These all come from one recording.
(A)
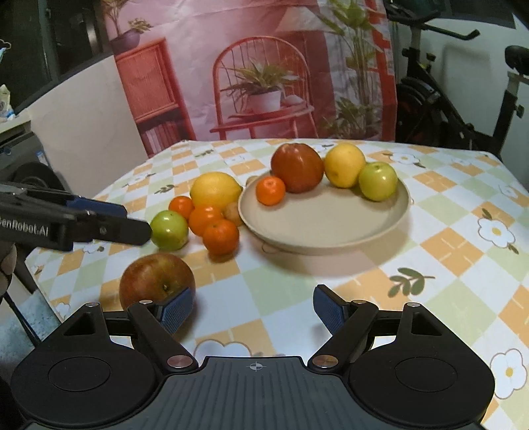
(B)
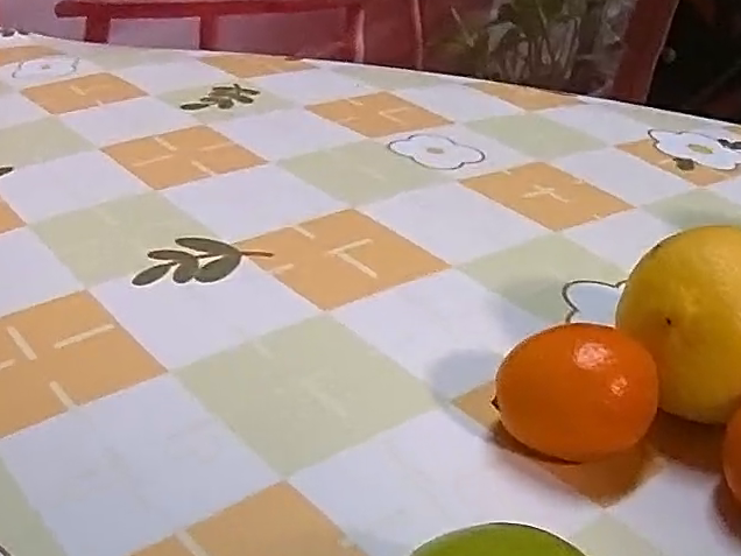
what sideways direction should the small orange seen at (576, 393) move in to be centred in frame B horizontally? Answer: Left.
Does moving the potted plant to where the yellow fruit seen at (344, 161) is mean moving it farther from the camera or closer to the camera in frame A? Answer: Closer.
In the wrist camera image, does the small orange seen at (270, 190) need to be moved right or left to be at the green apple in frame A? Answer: Right.
